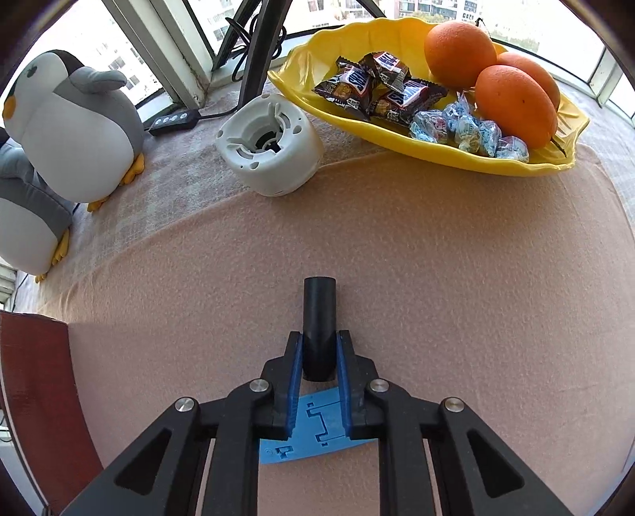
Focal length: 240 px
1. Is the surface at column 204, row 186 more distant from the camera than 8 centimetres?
Yes.
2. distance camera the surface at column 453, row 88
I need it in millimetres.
It's 148 millimetres away.
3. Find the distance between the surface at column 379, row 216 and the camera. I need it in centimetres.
Somewhere near 14.1 centimetres.
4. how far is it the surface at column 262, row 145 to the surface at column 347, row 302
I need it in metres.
Just about 0.103 metres.
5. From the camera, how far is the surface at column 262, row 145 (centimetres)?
About 12.8 centimetres.
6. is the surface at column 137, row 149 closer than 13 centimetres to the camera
No.
